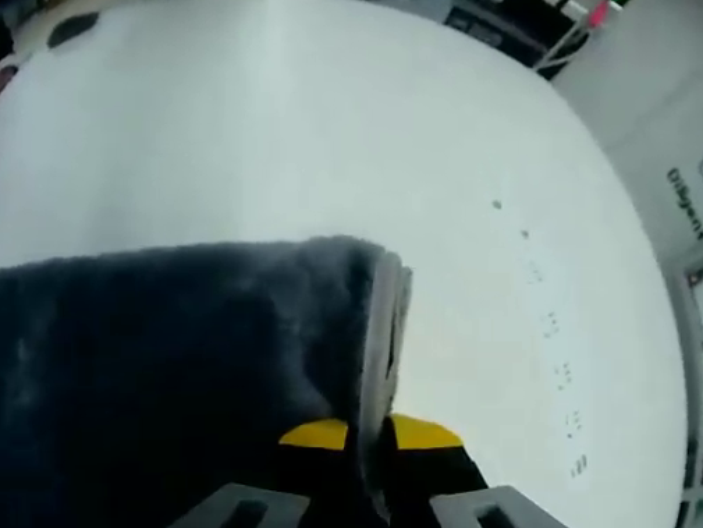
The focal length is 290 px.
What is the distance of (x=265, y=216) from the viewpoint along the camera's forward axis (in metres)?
0.146

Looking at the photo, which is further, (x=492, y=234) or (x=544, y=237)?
(x=544, y=237)

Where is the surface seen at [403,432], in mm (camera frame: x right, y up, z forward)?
(16, -54, 83)

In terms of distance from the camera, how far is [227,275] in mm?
121

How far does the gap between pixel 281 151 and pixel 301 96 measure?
64mm

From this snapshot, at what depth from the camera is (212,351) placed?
0.106m

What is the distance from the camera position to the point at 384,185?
0.179m

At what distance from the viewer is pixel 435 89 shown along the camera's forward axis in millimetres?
265

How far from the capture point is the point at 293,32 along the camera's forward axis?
0.243 metres

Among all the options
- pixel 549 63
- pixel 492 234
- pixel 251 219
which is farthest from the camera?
pixel 549 63

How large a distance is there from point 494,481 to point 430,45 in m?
0.505

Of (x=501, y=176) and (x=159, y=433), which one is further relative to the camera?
(x=501, y=176)

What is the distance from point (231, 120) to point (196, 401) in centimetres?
16.5

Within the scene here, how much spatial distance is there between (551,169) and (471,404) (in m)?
0.308

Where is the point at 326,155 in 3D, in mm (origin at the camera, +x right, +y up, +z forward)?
(-16, 68, 176)

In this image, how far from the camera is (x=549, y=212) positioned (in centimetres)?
24.1

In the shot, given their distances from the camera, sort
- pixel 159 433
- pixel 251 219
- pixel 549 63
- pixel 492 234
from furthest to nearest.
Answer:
pixel 549 63 > pixel 492 234 > pixel 251 219 > pixel 159 433

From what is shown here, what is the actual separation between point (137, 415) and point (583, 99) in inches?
105.46

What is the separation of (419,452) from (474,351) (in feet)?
0.305

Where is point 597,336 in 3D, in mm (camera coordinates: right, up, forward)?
(232, -65, 201)

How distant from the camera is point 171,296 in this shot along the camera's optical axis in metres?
0.110

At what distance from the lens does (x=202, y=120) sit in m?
0.160
